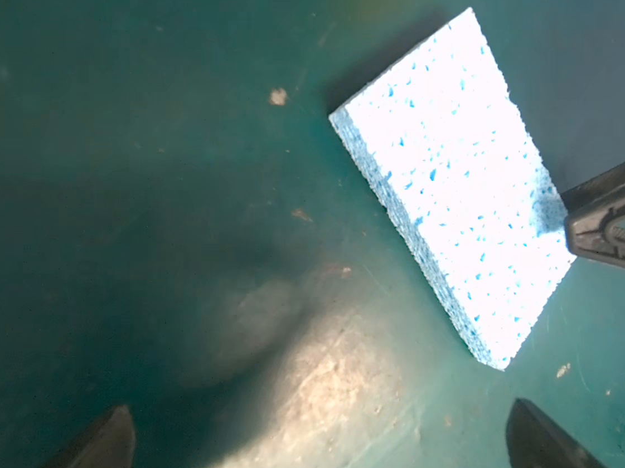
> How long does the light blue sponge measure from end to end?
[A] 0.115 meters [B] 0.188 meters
A
